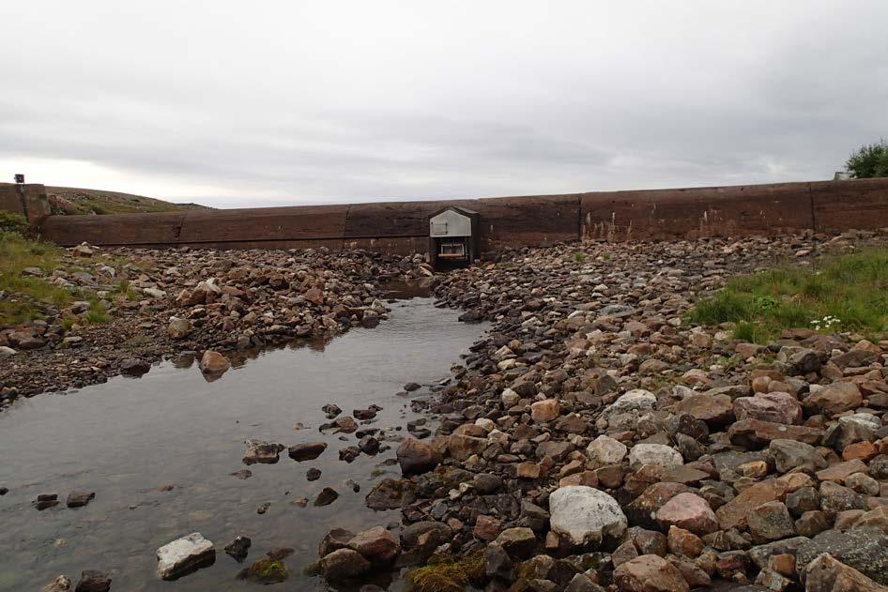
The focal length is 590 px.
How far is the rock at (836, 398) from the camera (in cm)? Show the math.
Edge pixels: (803, 406), (861, 392)
Real span ≈ 34.4 cm
Span in pixels = √((861 − 803)² + (406 − 392)²) = 60 px
Distance = focal length × real span ÷ span in pixels = 590 × 34.4 ÷ 60 = 338.3 cm
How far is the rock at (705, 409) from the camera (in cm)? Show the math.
Edge pixels: (675, 408), (733, 409)
Real span ≈ 35.4 cm
Span in pixels = √((733 − 675)² + (409 − 408)²) = 58 px
Distance = focal length × real span ÷ span in pixels = 590 × 35.4 ÷ 58 = 360.1 cm
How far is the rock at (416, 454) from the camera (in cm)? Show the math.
Edge pixels: (396, 456), (441, 456)
Real span ≈ 29.9 cm
Span in pixels = 441 − 396 = 45 px
Distance = focal length × real span ÷ span in pixels = 590 × 29.9 ÷ 45 = 392.0 cm
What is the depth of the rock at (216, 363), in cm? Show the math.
Edge pixels: (199, 364), (230, 364)
Real span ≈ 34.6 cm
Span in pixels = 230 − 199 = 31 px
Distance = focal length × real span ÷ span in pixels = 590 × 34.6 ÷ 31 = 658.5 cm
